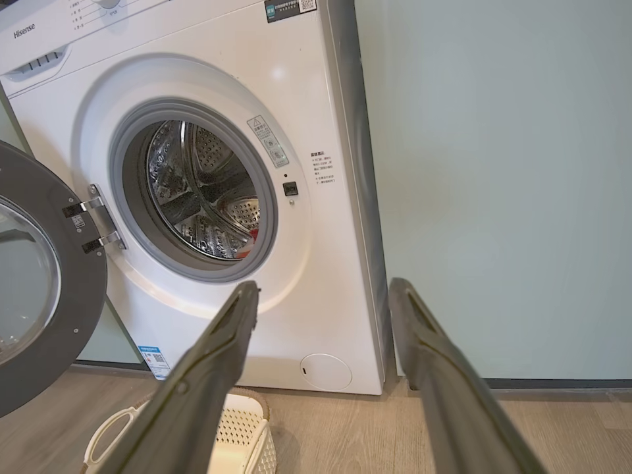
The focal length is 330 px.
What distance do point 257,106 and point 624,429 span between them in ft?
2.758

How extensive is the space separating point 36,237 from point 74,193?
103 millimetres

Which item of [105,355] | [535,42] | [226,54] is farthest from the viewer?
[105,355]

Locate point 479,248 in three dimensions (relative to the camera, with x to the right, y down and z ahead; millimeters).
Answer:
(253, 19, 489)

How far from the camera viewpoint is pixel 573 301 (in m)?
0.491

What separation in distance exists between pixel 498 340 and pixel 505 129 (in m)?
0.361

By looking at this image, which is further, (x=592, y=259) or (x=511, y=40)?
(x=592, y=259)

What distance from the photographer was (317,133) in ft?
1.517

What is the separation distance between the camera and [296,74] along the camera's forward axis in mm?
436

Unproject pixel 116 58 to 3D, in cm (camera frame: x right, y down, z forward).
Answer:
(-30.6, -27.5, 48.4)

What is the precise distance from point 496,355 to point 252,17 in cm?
66.9

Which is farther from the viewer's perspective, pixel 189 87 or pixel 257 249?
pixel 257 249

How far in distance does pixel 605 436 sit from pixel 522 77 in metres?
0.628

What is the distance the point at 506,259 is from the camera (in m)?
0.487

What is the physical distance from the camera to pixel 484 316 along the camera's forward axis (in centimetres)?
53.8

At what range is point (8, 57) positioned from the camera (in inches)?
20.80

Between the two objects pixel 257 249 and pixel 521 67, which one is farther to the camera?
pixel 257 249

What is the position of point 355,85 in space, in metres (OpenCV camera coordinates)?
(0.054, -0.209, 0.439)

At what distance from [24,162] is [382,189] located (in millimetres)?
588

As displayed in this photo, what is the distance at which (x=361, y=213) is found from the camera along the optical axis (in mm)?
510

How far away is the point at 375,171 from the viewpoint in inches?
18.57

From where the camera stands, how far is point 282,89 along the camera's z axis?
1.471 ft

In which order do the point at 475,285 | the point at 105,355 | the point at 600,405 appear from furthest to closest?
the point at 105,355 → the point at 600,405 → the point at 475,285
